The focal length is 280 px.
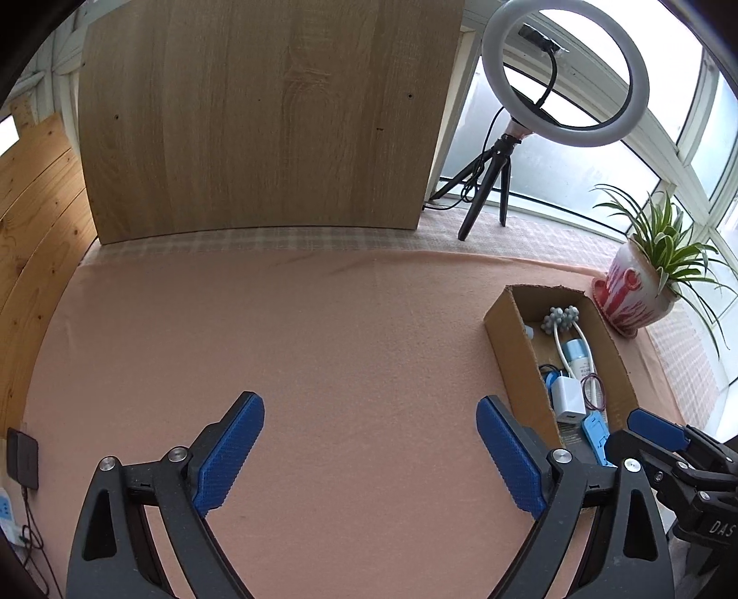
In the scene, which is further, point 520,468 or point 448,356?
point 448,356

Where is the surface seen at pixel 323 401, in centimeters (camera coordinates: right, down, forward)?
(-4.3, 7.9, 24.6)

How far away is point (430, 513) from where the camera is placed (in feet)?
0.645

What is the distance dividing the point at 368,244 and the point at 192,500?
14.55 inches

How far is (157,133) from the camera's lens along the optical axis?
23.5 centimetres

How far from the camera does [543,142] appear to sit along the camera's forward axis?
0.451 m

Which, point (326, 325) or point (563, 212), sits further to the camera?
point (563, 212)

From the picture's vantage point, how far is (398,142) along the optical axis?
32.5cm

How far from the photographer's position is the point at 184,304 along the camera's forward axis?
0.278 meters

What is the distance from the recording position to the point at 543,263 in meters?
0.441

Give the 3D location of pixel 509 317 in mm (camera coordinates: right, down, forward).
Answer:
(147, 4, 275)

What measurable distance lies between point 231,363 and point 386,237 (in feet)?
0.902

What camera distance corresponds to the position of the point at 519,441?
75 millimetres

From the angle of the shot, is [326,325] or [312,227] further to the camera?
[312,227]

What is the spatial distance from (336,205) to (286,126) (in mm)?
134

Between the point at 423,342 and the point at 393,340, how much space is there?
0.108ft

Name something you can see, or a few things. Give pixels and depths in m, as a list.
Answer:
- peach cloth (323, 332): 0.289 m
- tripod (503, 147): 0.351 m
- wooden panel (268, 115): 0.268 m

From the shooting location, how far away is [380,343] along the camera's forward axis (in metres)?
0.293
